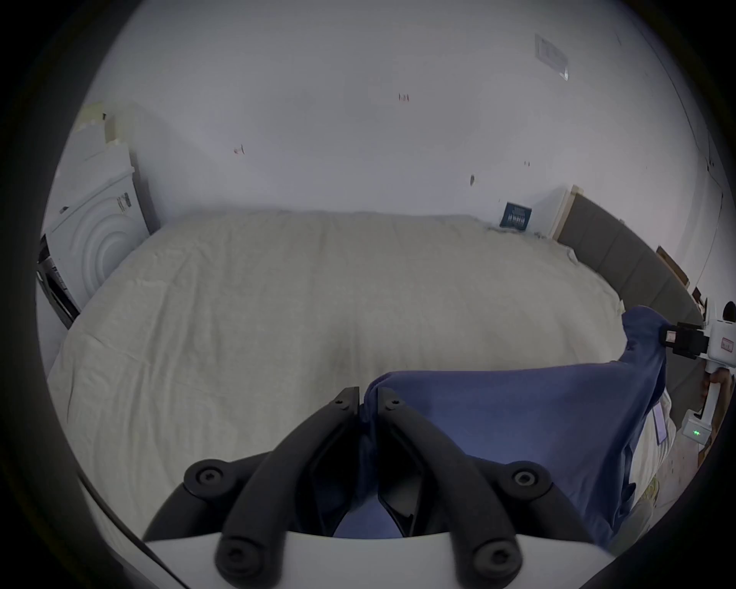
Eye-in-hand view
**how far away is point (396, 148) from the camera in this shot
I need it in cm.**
Roughly 70.4 cm from the viewpoint.

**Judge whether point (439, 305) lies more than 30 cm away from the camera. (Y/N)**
Y

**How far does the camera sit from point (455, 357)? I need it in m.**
Estimated at 0.349 m.

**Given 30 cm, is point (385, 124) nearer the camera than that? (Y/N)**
N

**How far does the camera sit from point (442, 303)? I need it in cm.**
Point (442, 303) sits about 44.4 cm away.

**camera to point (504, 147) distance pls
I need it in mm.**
666 mm, roughly.

